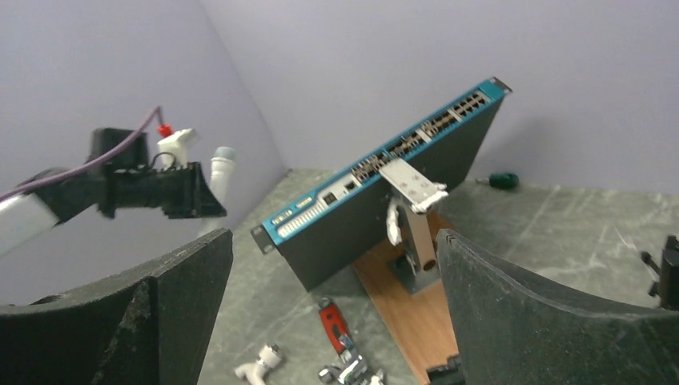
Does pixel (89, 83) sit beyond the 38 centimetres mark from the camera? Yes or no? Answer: yes
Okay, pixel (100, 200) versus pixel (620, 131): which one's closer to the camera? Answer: pixel (100, 200)
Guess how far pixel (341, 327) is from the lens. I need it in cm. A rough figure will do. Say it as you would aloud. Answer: sixty-two centimetres
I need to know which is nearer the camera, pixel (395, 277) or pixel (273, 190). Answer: pixel (395, 277)
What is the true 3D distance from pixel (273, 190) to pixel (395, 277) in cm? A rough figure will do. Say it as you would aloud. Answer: fifty-eight centimetres
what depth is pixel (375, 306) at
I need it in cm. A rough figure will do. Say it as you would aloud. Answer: sixty-four centimetres
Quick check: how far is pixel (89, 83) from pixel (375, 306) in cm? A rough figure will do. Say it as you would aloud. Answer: seventy-five centimetres
